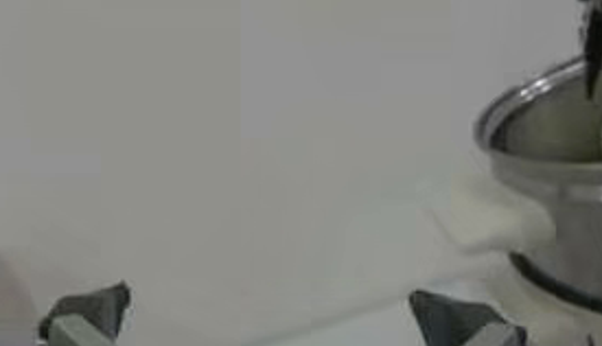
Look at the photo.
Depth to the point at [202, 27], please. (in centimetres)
The camera is 71.8 cm from the point at [202, 27].
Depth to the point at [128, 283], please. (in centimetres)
The camera is 77.0 cm from the point at [128, 283].
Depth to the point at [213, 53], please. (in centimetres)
The camera is 72.3 cm from the point at [213, 53].
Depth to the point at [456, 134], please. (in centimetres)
The camera is 74.3 cm from the point at [456, 134].
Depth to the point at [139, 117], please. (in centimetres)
The camera is 73.6 cm from the point at [139, 117].
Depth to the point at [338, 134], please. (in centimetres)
The camera is 74.1 cm from the point at [338, 134].
